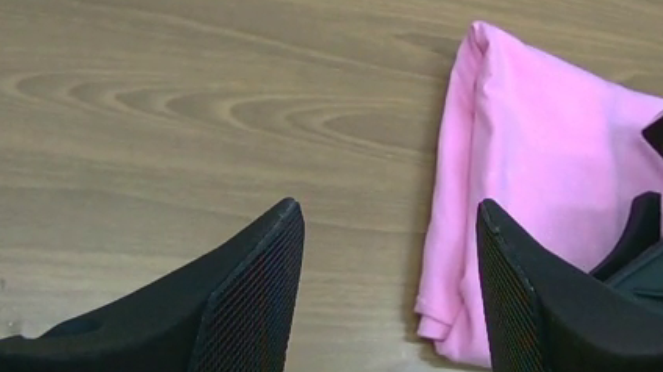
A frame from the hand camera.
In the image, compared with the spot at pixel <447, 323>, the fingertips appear higher.
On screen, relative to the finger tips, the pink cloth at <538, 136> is higher.
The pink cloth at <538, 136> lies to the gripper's right.
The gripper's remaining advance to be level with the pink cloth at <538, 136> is 0.181 meters.
